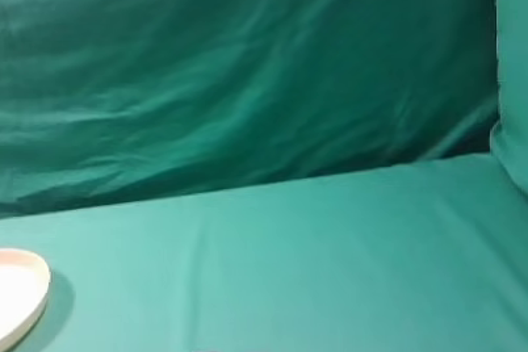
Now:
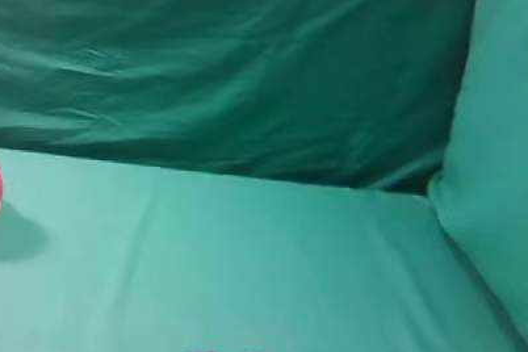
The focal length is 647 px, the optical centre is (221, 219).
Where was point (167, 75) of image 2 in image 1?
[182, 98]
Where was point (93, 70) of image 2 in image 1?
[108, 113]
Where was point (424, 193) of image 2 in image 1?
[487, 149]
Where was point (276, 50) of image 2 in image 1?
[287, 42]
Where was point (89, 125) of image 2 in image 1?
[120, 168]
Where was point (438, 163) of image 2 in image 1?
[494, 112]
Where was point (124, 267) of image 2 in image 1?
[186, 318]
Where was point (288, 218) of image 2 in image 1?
[344, 216]
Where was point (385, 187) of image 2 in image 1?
[442, 152]
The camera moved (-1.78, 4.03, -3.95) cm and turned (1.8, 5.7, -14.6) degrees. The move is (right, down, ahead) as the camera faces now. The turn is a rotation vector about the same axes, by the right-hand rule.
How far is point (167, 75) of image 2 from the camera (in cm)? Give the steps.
Same point in image 1: (182, 98)
Lens distortion: small
Without the rotation = (182, 98) rotated by (-1.8, -5.7, 14.6) degrees = (147, 104)
Shift in y = 104 - 75 = 29 px
Pixels from centre = 104 - 219 = -115 px
Depth = (focal length * move down - pixels from centre * move ahead) / shift = (647 * 4.03 - (-115) * (-3.95)) / 29 = (2607.41 - 454.25) / 29 = 2153.16 / 29 = 74.2 cm
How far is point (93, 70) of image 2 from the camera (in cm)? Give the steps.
Same point in image 1: (108, 113)
Lens distortion: small
Without the rotation = (108, 113) rotated by (-1.8, -5.7, 14.6) degrees = (70, 98)
Shift in y = 98 - 70 = 28 px
Pixels from centre = 98 - 219 = -121 px
Depth = (focal length * move down - pixels from centre * move ahead) / shift = (647 * 4.03 - (-121) * (-3.95)) / 28 = (2607.41 - 477.95) / 28 = 2129.46 / 28 = 76.1 cm
